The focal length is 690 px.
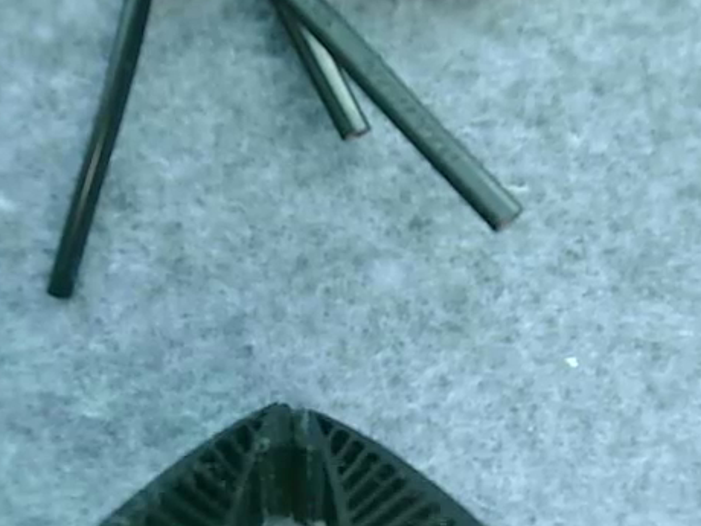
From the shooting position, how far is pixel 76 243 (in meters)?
0.12

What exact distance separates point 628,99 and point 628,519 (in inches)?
3.09

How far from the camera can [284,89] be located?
122mm

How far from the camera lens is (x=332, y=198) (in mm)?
123

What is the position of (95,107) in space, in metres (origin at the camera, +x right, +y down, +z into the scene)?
(-0.043, -0.026, 0.118)

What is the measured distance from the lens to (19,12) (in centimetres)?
11.7

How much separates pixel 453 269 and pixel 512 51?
0.04 meters

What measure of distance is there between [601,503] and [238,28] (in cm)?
10.9

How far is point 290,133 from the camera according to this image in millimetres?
122

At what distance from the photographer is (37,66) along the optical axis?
117 mm

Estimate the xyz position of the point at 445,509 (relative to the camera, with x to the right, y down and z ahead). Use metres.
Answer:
(0.013, 0.034, 0.093)

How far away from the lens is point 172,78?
120mm

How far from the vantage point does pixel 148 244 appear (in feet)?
0.39

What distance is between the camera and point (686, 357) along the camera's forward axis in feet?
0.43

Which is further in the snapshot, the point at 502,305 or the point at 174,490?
the point at 502,305

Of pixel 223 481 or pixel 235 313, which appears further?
pixel 235 313

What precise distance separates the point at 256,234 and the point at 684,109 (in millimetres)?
83

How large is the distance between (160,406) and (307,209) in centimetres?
4.3

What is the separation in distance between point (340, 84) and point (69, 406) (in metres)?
0.07

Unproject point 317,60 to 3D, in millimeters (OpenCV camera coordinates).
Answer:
(-5, -34, 116)
